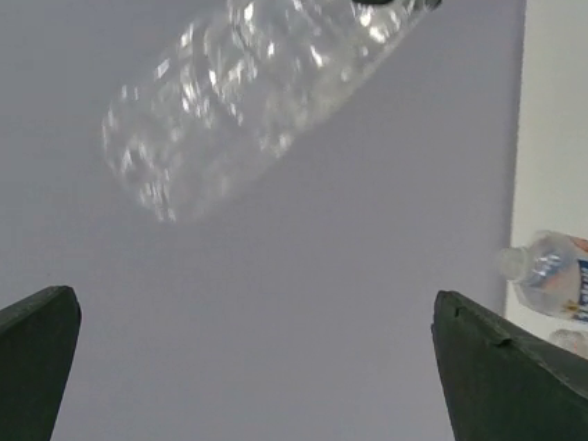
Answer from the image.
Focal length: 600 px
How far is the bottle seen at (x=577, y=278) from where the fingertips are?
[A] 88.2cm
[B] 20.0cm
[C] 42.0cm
[C] 42.0cm

